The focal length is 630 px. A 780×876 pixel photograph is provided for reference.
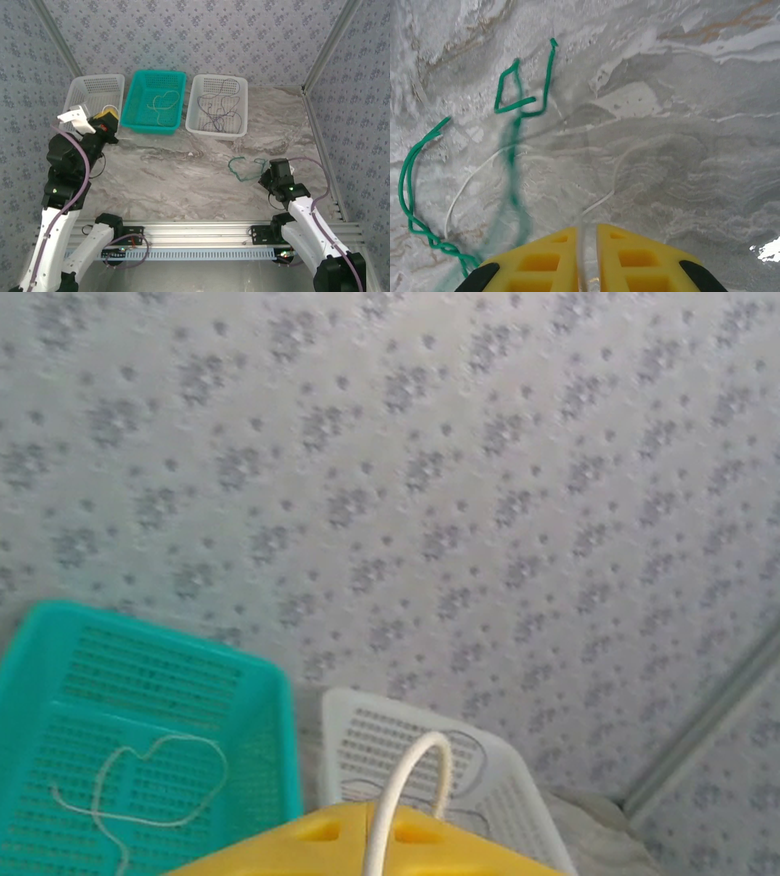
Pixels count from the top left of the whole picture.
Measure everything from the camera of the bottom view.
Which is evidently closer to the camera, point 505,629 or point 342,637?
point 342,637

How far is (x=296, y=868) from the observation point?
2.75 inches

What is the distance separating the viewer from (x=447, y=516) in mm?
680

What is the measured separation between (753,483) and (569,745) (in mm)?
429

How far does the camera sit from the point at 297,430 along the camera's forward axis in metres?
0.588

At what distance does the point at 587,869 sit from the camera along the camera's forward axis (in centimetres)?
81.2

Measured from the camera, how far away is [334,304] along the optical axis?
542 millimetres

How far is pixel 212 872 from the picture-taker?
2.68 inches

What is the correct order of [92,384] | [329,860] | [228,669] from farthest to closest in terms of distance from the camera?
1. [228,669]
2. [92,384]
3. [329,860]

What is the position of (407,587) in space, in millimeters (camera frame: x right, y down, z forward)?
(18, 5, 714)

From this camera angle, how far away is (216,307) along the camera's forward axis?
0.516 metres

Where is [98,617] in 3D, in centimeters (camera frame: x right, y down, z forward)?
(-29.0, 3.3, 60.9)

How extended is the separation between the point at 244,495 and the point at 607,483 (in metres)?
0.397

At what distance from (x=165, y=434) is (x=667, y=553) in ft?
1.957

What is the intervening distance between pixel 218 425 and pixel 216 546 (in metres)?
0.124

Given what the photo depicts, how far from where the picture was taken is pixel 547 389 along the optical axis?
63.5 centimetres
